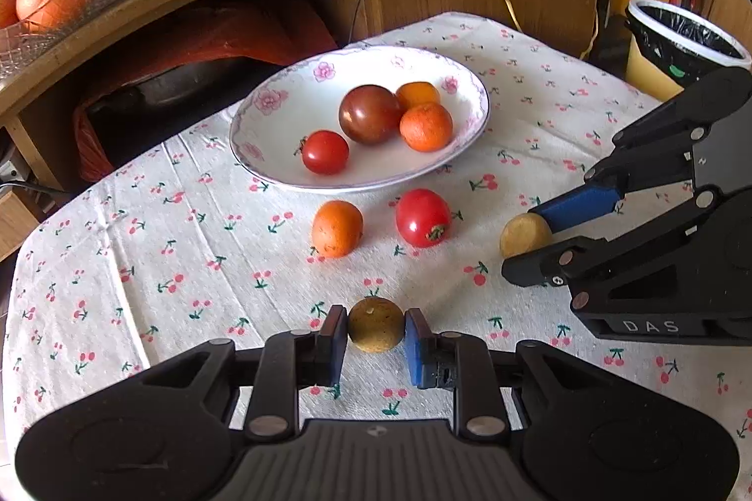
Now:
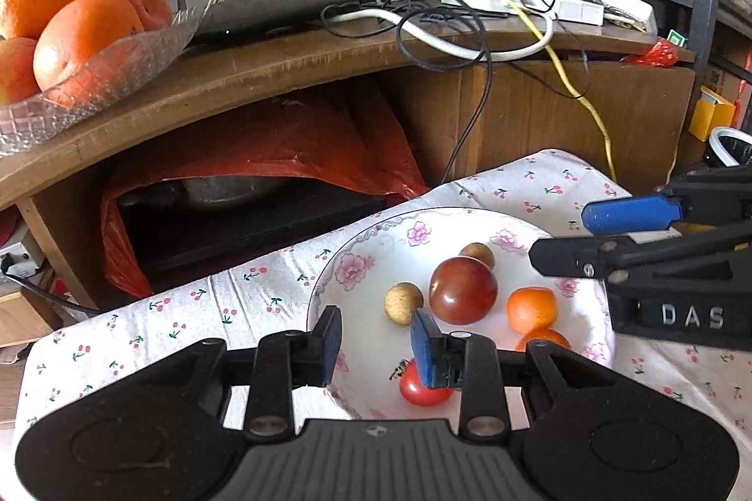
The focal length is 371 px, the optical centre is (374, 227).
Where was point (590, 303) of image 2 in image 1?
[468, 88]
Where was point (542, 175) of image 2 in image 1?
[440, 29]
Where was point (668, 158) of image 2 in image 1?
[588, 26]
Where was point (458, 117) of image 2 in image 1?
out of view
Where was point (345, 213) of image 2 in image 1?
hidden
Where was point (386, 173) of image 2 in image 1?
[307, 53]
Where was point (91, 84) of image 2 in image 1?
[65, 3]
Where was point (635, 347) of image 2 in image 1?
[529, 130]
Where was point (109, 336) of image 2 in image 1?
[85, 204]
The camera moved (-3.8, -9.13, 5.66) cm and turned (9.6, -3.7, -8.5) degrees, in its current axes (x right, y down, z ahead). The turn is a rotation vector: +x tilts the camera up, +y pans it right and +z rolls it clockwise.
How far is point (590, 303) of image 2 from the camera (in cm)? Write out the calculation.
In image 1: (468, 88)
Lens distortion: too large to triangulate
Depth by eye ≈ 19.9 cm
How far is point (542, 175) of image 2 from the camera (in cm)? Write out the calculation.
In image 1: (440, 29)
Lens distortion: too large to triangulate
Depth by eye ≈ 32.7 cm
